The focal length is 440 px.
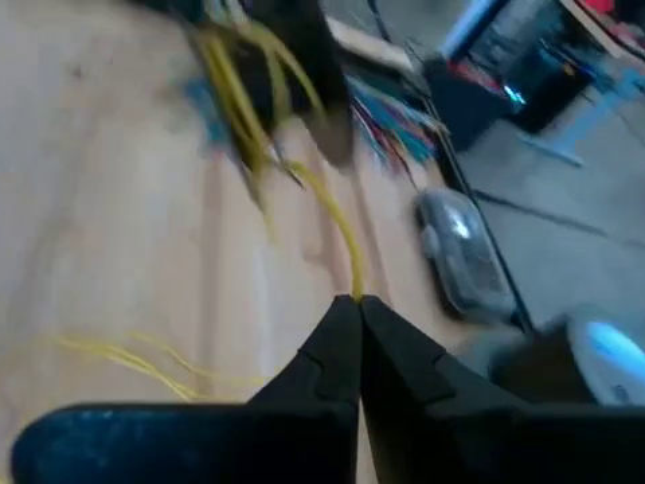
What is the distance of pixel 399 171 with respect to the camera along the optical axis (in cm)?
52.4

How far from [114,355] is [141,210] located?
0.374 ft

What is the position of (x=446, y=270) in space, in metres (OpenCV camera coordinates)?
(0.119, 0.028, 0.420)

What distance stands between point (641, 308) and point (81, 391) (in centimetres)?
274.7

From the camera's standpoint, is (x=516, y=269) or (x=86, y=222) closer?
(x=86, y=222)

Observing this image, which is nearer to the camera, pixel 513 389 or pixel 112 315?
pixel 112 315

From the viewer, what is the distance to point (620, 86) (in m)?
2.622

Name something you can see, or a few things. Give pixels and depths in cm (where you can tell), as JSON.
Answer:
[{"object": "table", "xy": [90, 355], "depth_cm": 25.3}, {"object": "spool", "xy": [597, 358], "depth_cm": 28.0}, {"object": "yellow cord", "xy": [356, 274]}]

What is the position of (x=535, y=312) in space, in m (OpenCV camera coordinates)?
(0.897, 0.297, 1.848)

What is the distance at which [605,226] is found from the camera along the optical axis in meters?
2.681

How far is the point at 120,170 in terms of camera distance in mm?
338

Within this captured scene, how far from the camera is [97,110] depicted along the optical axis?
36.0cm

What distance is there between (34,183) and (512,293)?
43.1cm

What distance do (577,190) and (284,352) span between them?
9.909ft

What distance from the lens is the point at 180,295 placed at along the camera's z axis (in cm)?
30.2

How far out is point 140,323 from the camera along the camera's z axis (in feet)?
0.911

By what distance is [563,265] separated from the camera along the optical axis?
2.175 meters

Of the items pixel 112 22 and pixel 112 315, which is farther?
pixel 112 22
